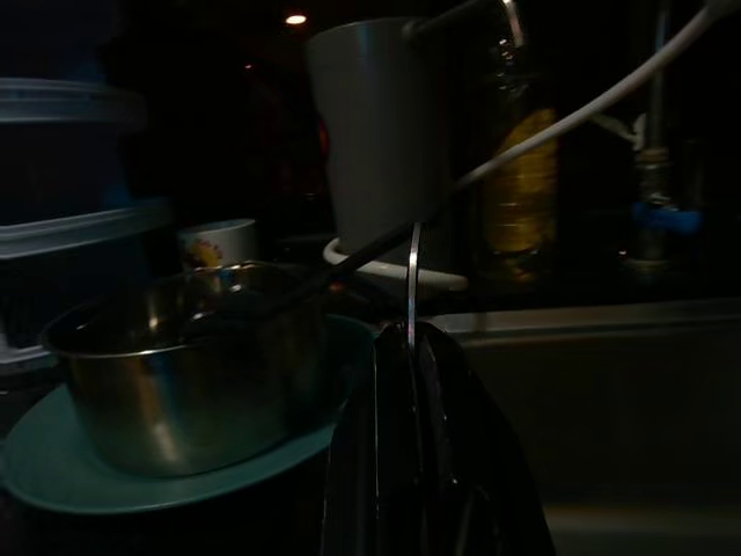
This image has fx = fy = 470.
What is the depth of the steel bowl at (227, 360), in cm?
22.9
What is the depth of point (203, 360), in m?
0.21
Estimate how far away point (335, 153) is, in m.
0.42
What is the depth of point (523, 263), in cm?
46.1
